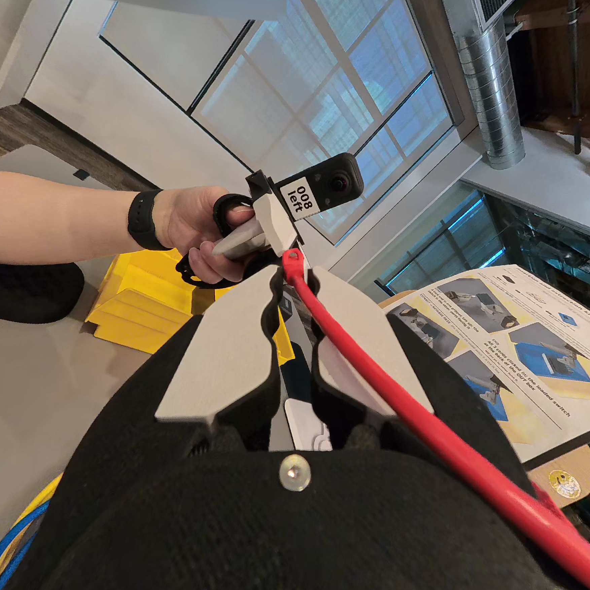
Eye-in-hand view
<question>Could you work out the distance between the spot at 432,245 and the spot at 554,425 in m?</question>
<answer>around 4.58 metres</answer>
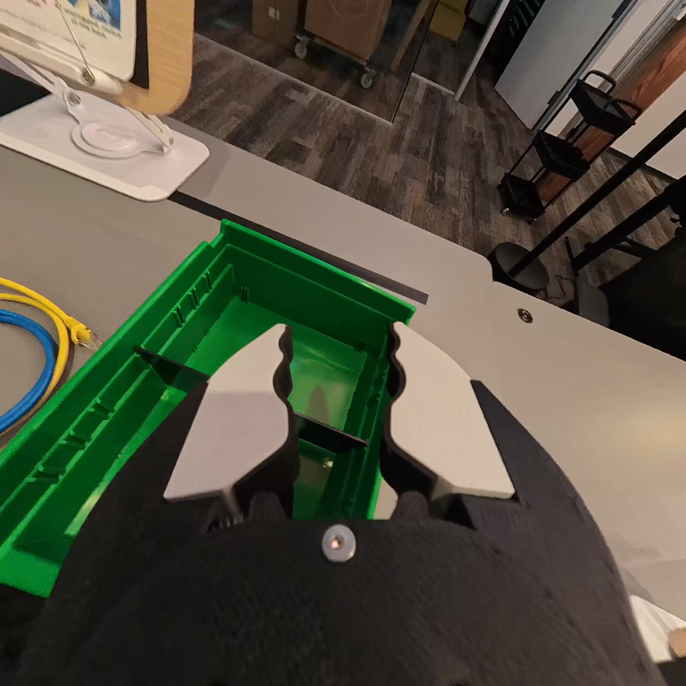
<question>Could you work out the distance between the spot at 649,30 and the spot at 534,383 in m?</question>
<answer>around 3.95 metres</answer>
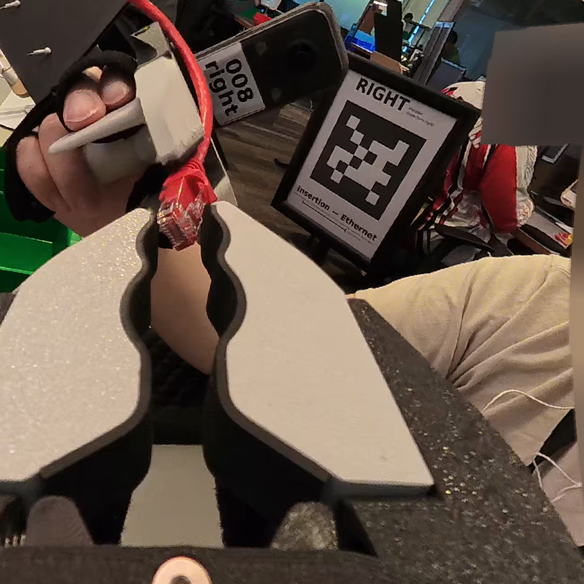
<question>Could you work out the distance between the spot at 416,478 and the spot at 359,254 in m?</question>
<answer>around 0.85 metres</answer>
